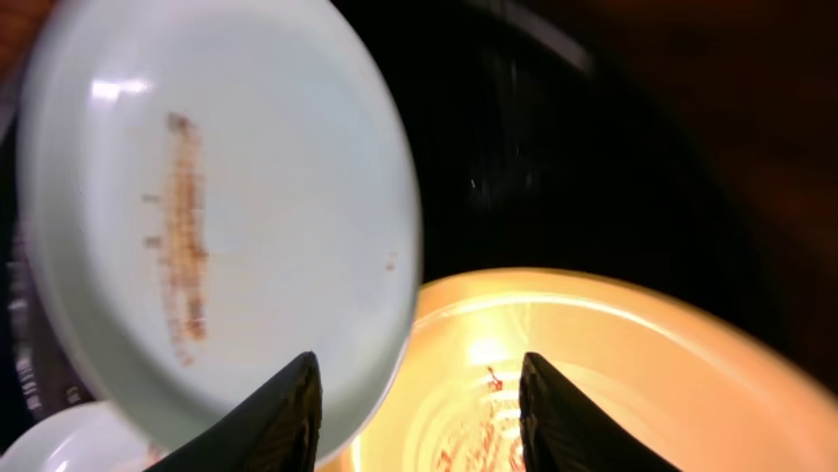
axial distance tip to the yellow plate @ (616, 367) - 0.032 meters
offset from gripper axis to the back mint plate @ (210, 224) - left 0.082 meters and up 0.004 meters
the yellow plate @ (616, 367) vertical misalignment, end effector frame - down 0.022 meters
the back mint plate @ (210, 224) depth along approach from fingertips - 0.083 meters
